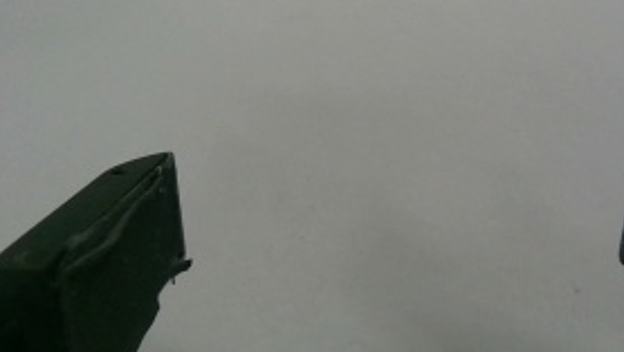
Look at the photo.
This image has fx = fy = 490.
Comparing the spot at (472, 299) and the spot at (72, 249), the smaller distance from the camera belongs to the spot at (72, 249).
Taking depth into account, the spot at (48, 117) and the spot at (472, 299) are 0.17 m apart.
The spot at (120, 187) is at a depth of 0.08 m.
